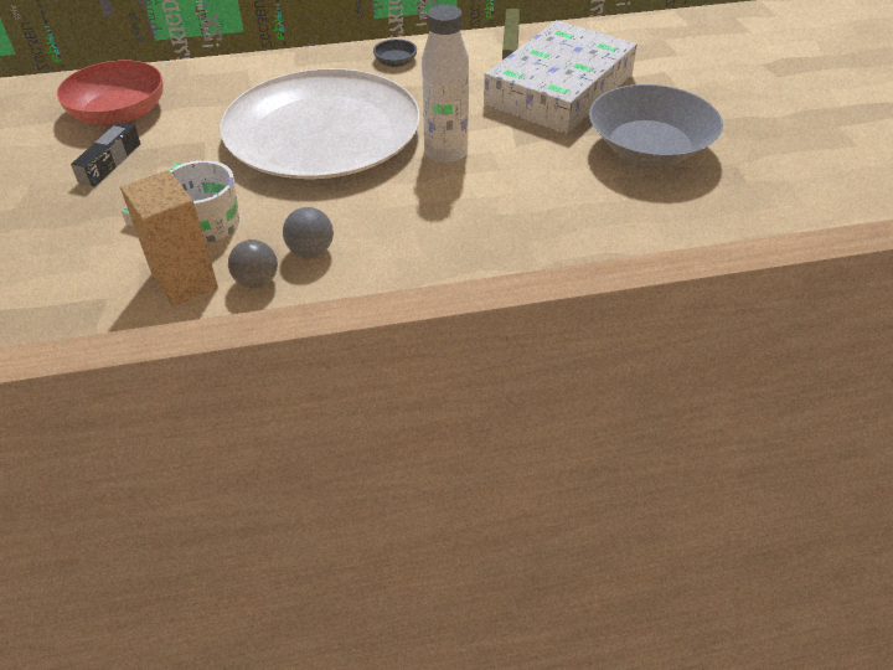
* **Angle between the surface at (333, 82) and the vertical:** 63°
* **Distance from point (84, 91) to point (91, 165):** 16.5 centimeters
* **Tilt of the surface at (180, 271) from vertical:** 0°
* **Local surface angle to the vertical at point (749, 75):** 90°
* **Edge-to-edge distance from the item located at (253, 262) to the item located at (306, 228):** 1.5 centimeters
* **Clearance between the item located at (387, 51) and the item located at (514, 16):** 9.8 centimeters
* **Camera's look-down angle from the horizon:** 46°
